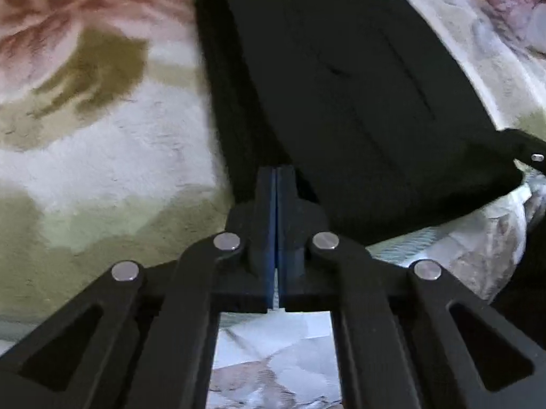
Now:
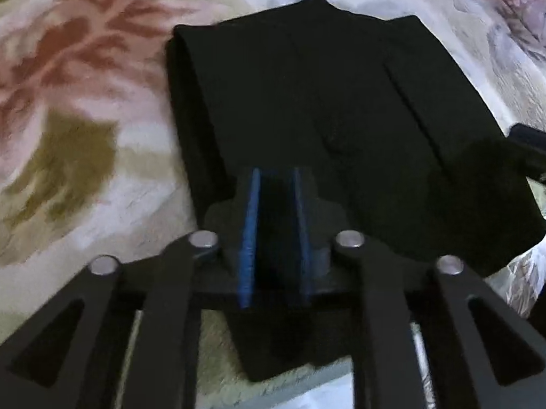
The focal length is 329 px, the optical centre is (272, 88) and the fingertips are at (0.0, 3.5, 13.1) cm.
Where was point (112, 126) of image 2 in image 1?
[144, 42]
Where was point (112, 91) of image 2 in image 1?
[145, 17]
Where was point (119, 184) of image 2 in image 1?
[146, 88]
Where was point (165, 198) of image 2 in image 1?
[188, 101]
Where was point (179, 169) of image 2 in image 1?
[202, 81]
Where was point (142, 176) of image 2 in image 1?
[167, 83]
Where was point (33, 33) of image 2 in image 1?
out of view
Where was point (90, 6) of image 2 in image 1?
out of view
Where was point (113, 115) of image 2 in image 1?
[146, 34]
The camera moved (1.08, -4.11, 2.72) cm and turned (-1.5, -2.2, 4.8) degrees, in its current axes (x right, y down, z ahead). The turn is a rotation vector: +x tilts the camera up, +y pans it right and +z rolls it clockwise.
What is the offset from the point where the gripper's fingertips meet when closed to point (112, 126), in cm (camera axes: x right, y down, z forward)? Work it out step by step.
Same point in image 1: (144, 42)
Lens distortion: large, but it has little effect on this depth
With the camera's turn undone = (144, 42) rotated by (1.5, 2.2, -4.8) degrees = (154, 44)
Shift in y = 44 - 126 = -82 px
Pixels from centre = 44 - 88 = -44 px
Depth = (focal length · move down - pixels from centre · move ahead) / shift = (329 · (-4.11) - (-44) · 2.72) / (-82) = (-1352.19 - (-119.68)) / (-82) = -1232.51 / (-82) = 15.0 cm
Right of the camera ≈ -8.0 cm
Down from the camera ≈ 1.9 cm
Offset = (right, down, depth) - fingertips = (-8.0, 1.9, 15.0) - (0.0, 3.5, 13.1) = (-8.0, -1.6, 1.9) cm
Would closing now pinch that exact spot? no
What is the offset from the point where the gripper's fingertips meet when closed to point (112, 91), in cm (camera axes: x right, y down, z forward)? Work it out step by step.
Same point in image 1: (145, 17)
Lens distortion: large, but it has little effect on this depth
With the camera's turn undone = (145, 17) rotated by (1.5, 2.2, -4.8) degrees = (153, 19)
Shift in y = 19 - 91 = -72 px
Pixels from centre = 19 - 88 = -69 px
Depth = (focal length · move down - pixels from centre · move ahead) / shift = (329 · (-4.11) - (-69) · 2.72) / (-72) = (-1352.19 - (-187.68)) / (-72) = -1164.51 / (-72) = 16.2 cm
Right of the camera ≈ -8.7 cm
Down from the camera ≈ 0.2 cm
Offset = (right, down, depth) - fingertips = (-8.7, 0.2, 16.2) - (0.0, 3.5, 13.1) = (-8.7, -3.3, 3.1) cm
Would closing now pinch that exact spot? no
